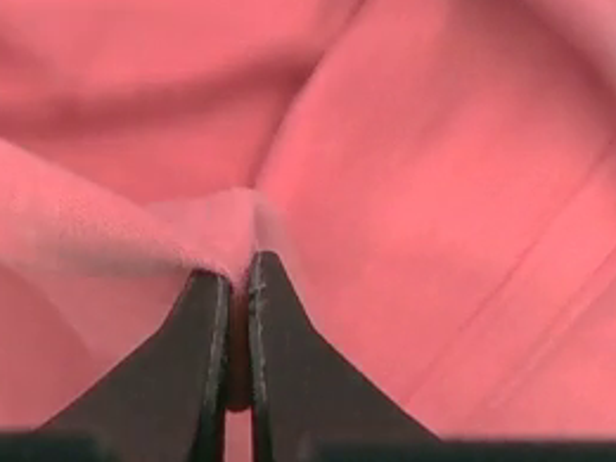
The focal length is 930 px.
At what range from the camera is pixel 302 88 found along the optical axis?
30.4cm

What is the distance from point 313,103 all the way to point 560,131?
83 millimetres

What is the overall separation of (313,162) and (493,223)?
0.206ft

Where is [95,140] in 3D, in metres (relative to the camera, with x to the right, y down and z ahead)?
(-0.071, -0.030, 0.306)

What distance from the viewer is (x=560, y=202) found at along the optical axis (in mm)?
312

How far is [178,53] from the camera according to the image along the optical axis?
29.7 cm

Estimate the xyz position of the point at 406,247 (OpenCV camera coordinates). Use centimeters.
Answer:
(3.2, 0.5, 30.8)

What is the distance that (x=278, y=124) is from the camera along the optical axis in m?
0.31

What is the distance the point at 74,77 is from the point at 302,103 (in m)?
0.07

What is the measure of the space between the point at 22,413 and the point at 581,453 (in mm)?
301

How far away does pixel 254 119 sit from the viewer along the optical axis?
0.31m

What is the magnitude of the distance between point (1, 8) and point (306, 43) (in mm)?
100

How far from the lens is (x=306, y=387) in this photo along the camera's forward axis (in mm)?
92

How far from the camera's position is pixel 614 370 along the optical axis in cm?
32.2

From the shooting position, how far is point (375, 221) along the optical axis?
30.7 cm

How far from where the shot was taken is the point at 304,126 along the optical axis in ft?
0.99

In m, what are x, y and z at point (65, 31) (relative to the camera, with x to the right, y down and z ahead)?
(-0.079, -0.064, 0.293)

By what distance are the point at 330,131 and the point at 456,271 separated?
0.06 meters
